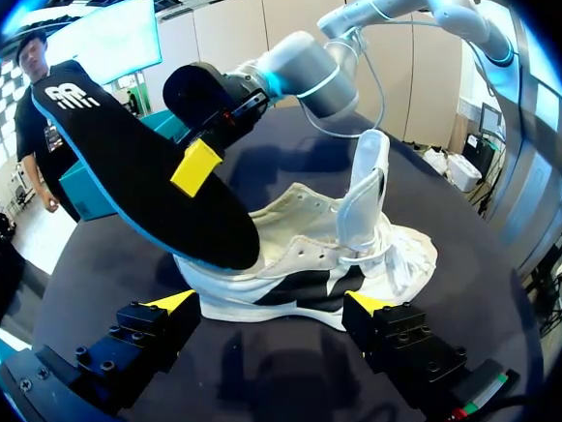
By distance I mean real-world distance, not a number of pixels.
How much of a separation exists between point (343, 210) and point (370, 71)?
7.570 ft

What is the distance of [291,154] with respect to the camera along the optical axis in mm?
490

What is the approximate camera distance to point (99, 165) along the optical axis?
0.080 metres

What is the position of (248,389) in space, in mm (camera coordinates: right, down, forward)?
(-29, 172, 140)

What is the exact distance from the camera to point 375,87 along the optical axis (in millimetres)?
1755

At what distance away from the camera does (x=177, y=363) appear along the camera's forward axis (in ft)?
0.509

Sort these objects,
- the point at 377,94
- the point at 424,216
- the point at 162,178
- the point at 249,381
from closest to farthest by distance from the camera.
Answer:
the point at 162,178, the point at 249,381, the point at 424,216, the point at 377,94

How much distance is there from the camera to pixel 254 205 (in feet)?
1.140

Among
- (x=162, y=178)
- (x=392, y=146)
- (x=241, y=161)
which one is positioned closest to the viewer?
(x=162, y=178)

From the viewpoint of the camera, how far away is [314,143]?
53.1cm

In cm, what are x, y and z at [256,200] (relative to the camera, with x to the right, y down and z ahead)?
(-4.2, -1.8, 35.8)

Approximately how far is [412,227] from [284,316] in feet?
0.791

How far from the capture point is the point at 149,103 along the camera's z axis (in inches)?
76.61

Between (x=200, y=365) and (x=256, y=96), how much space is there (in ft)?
0.903

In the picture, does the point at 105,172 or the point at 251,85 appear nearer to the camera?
the point at 105,172

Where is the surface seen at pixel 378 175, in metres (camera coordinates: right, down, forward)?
(0.051, -0.019, 0.097)

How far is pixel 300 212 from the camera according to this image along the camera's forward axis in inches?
7.14

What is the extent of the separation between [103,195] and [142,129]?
363 mm

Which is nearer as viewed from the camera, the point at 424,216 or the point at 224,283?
the point at 224,283

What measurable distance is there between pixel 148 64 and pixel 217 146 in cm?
149.7

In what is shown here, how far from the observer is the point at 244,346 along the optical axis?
17.7cm

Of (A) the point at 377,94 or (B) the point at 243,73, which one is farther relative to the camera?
(A) the point at 377,94

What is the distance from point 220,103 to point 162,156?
3.80 inches
